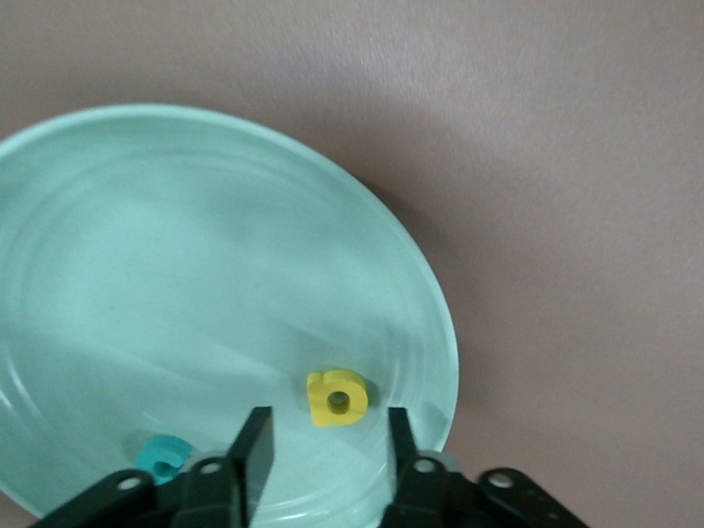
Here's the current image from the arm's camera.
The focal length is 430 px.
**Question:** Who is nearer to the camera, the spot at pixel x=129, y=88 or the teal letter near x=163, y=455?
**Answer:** the spot at pixel x=129, y=88

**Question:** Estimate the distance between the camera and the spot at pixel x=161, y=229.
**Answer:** 160 mm

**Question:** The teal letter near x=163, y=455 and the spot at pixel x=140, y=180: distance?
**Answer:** 124 mm

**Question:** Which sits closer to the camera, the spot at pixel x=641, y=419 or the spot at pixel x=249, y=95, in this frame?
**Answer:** the spot at pixel x=249, y=95

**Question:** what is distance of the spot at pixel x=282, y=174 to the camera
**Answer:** 146 mm

